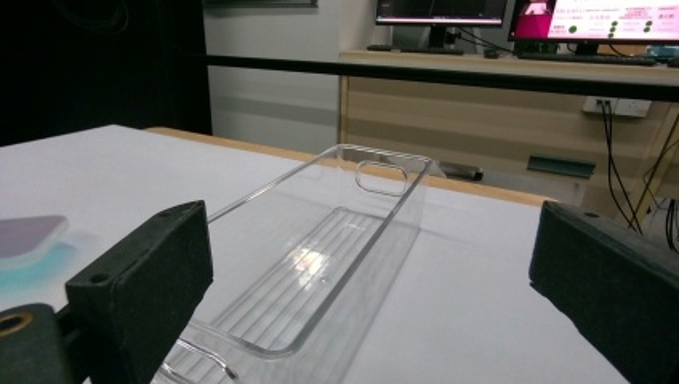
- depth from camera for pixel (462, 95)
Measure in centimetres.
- 133.9cm
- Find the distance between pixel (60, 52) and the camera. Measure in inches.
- 49.2in
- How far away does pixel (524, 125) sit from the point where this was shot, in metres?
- 1.288m
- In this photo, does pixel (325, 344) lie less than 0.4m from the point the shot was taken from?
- yes
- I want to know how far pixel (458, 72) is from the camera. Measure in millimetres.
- 1038mm
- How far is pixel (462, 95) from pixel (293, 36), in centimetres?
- 75.2cm
